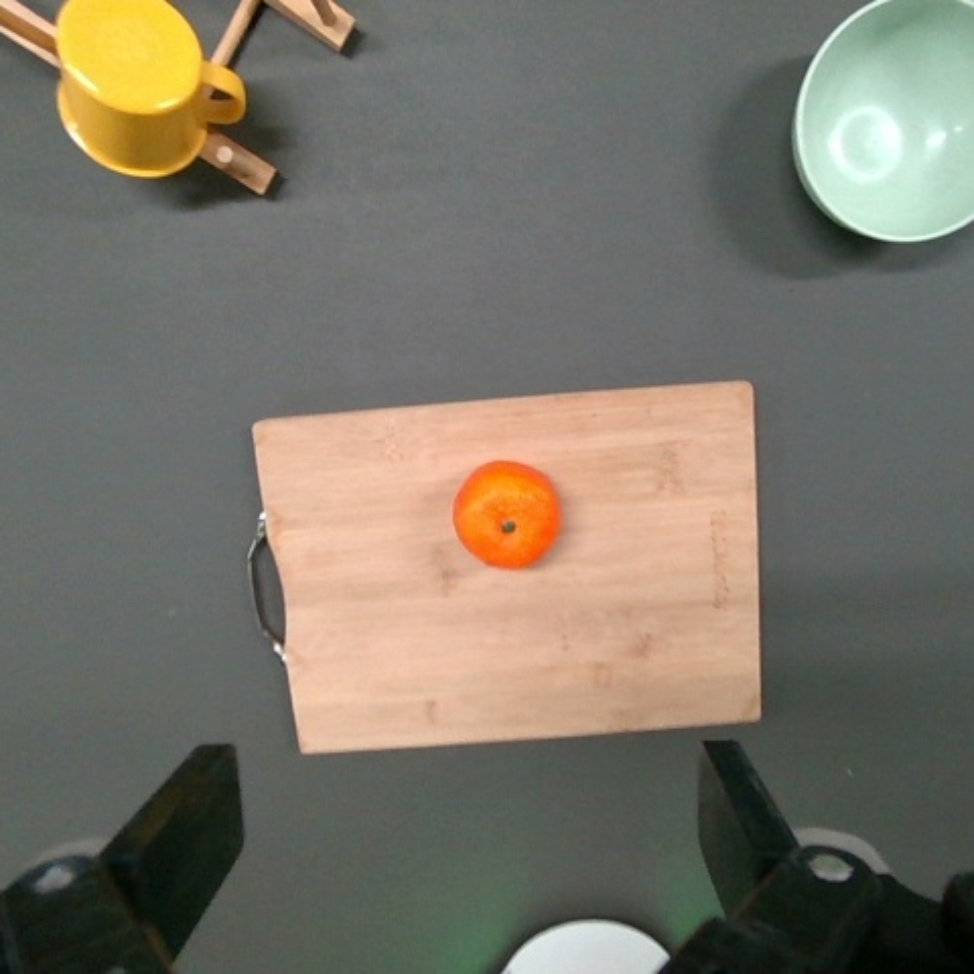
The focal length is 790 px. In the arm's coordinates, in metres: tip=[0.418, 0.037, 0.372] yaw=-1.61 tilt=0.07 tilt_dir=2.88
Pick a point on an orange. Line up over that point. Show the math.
Orange: at (508, 506)
Going straight down, the gripper lands at: (512, 517)
Error right in the image ~ -0.002 m
Error up in the image ~ 0.007 m
Image right, in the arm's axes = (cos(yaw), sin(yaw)) = (cos(-1.61), sin(-1.61)) = (-0.039, -0.999)
Image up, in the arm's axes = (-sin(yaw), cos(yaw)) = (0.999, -0.039)
Move = error right * image right + error up * image up = -0.002 * (-0.039, -0.999) + 0.007 * (0.999, -0.039) = (0.007, 0.002) m
Goal = tip + move = (0.418, 0.037) + (0.007, 0.002) = (0.425, 0.039) m
Length of the move = sqrt(0.007**2 + 0.002**2) = 0.007 m
Lined up already (within 0.02 m)? 0.007 < 0.02, so yes
